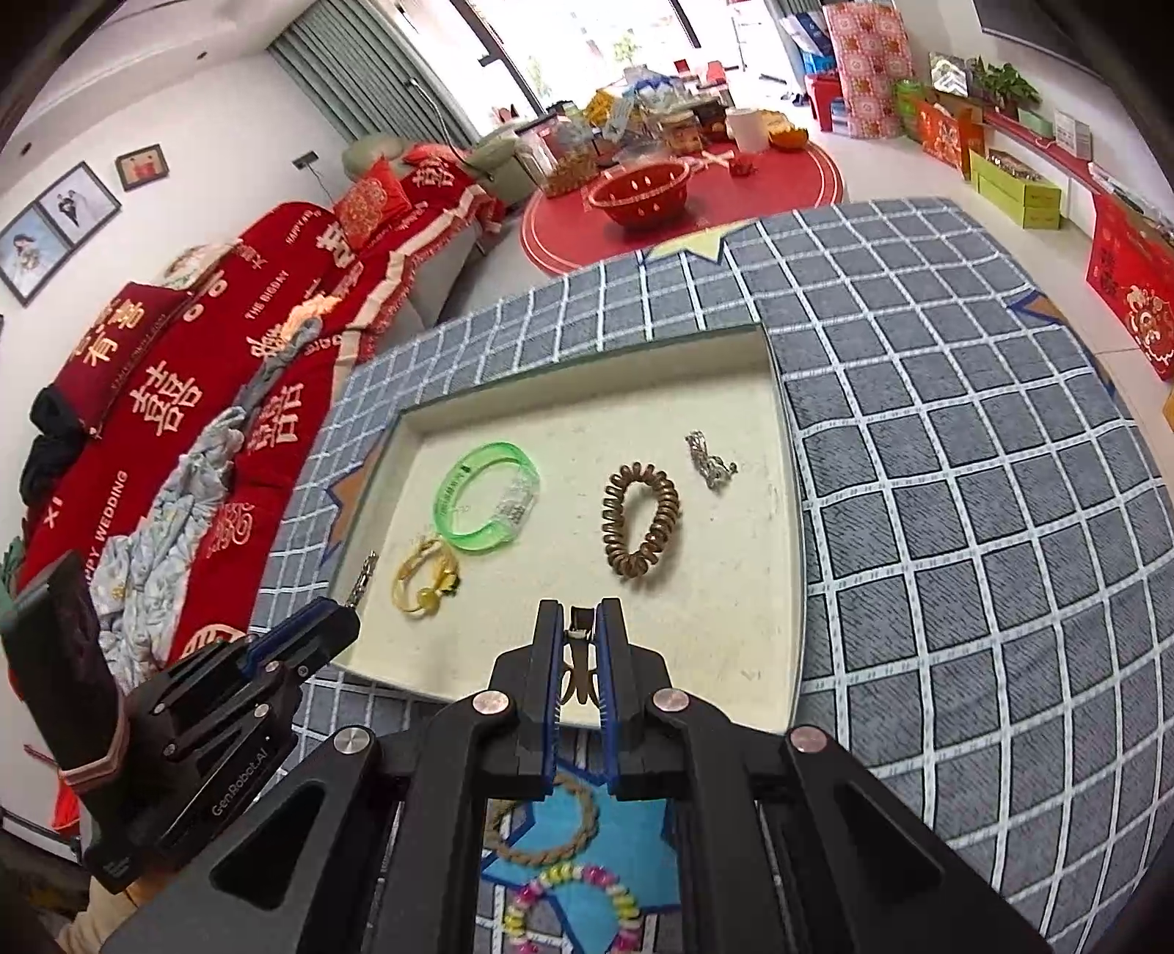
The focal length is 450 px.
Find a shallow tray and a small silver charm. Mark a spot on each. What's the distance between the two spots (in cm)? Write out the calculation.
Shallow tray: at (719, 604), depth: about 19.4 cm
Small silver charm: at (715, 472), depth: about 22.1 cm
Difference across the image: about 6.2 cm
Depth difference = 22.1 - 19.4 = 2.7 cm
Straight-line distance = sqrt(difference across the image^2 + depth difference^2) = sqrt(6.2^2 + 2.7^2) = 6.8 cm
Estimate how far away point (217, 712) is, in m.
0.12
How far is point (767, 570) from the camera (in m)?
0.19
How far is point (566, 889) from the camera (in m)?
0.15
